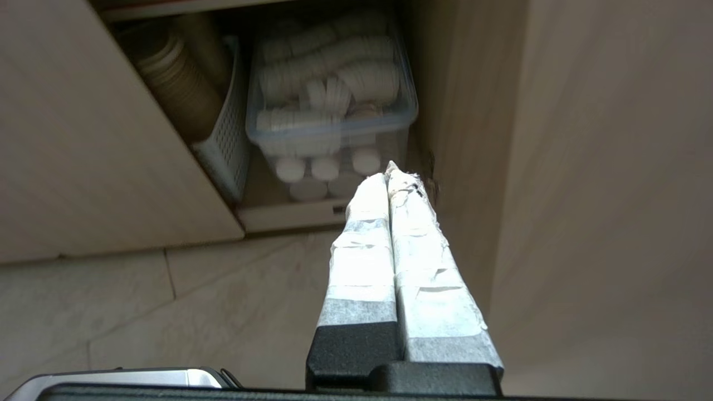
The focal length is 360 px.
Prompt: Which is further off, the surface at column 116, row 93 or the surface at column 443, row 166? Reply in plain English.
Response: The surface at column 443, row 166 is further.

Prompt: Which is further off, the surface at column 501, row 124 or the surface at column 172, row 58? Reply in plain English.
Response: The surface at column 172, row 58 is further.

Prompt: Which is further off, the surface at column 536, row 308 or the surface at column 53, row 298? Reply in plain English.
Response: The surface at column 53, row 298 is further.

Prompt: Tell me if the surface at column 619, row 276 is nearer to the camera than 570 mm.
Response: Yep

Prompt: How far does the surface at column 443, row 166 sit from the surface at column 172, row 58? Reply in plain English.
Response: About 482 mm, straight-line.

